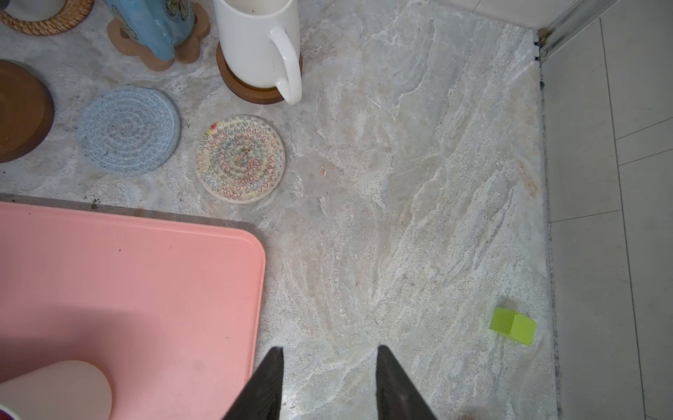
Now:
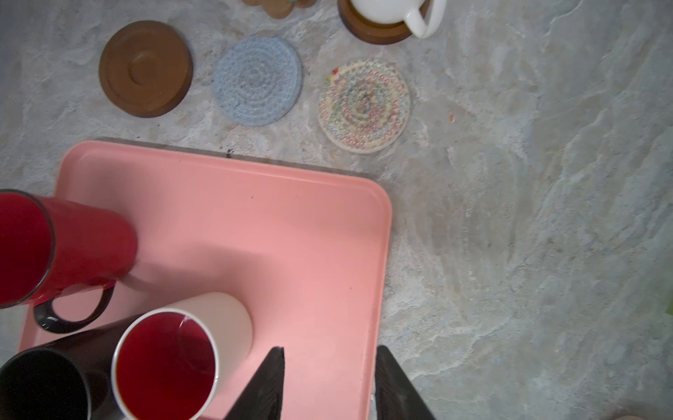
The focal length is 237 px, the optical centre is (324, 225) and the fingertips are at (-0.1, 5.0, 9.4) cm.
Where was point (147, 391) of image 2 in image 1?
out of view
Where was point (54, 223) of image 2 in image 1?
out of view
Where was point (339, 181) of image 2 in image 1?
[216, 232]
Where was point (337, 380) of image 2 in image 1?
out of view
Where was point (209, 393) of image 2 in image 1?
out of view
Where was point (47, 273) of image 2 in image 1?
out of view
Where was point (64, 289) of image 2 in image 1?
out of view
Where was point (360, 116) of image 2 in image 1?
[238, 169]
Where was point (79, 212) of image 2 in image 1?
out of view
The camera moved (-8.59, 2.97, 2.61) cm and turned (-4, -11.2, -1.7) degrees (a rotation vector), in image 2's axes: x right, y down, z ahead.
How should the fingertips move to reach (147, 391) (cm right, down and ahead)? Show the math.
Match in image 1: out of view, so can't triangulate
Depth ≈ 20.3 cm
Right of the camera ≈ -15.2 cm
Down from the camera ≈ 13.3 cm
From the fingertips = (right, down, depth) - fingertips = (-15.2, 13.3, 20.3) - (-0.1, 5.0, 9.4) = (-15.1, 8.3, 10.9) cm
Is that point where the fingertips would close? no
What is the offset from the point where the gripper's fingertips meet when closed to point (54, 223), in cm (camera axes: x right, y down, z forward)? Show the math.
Match in image 1: out of view, so can't triangulate
Depth ≈ 19.0 cm
Right of the camera = (x - centre x) × depth / focal length = (54 - 324) × 19.0 / 237 = -21.6 cm
Down from the camera = (y - centre y) × depth / focal length = (223 - 225) × 19.0 / 237 = -0.2 cm
From the fingertips = (right, down, depth) - fingertips = (-21.6, -0.2, 19.0) - (-0.1, 5.0, 9.4) = (-21.5, -5.2, 9.6) cm
Is that point where the fingertips would close? no
